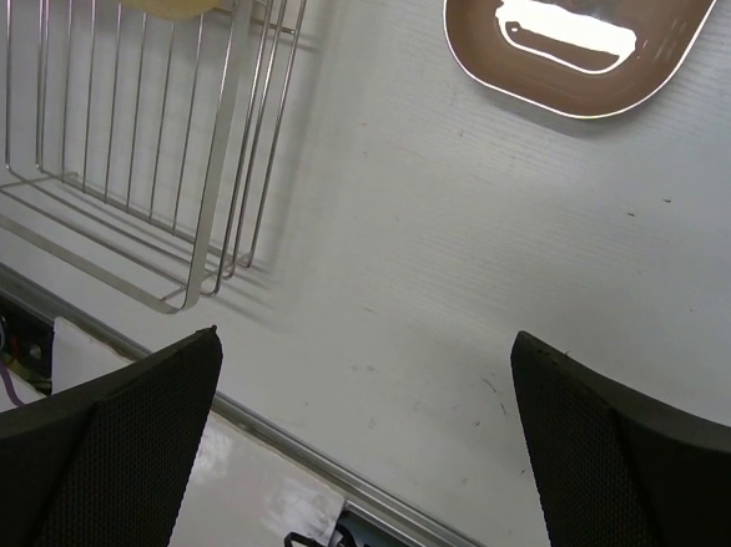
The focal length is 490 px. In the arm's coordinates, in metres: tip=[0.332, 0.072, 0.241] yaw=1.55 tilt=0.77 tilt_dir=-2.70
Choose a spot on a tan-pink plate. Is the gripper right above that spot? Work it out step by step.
Tan-pink plate: at (584, 44)
Going straight down, the gripper lands at: (503, 248)
Gap right in the image ≈ 0.044 m
Gap up in the image ≈ 0.133 m
Image right, in the arm's axes = (cos(yaw), sin(yaw)) = (cos(1.55), sin(1.55)) = (0.021, 1.000)
Image up, in the arm's axes = (-sin(yaw), cos(yaw)) = (-1.000, 0.021)
Move = gap right · image right + gap up · image up = 0.044 · (0.021, 1.000) + 0.133 · (-1.000, 0.021) = (-0.132, 0.047) m
Goal = tip + move = (0.332, 0.072) + (-0.132, 0.047) = (0.200, 0.119) m
Length of the move = √((-0.132)² + 0.047²) = 0.140 m
Lined up (within 0.02 m)? 0.140 ≥ 0.02, so no
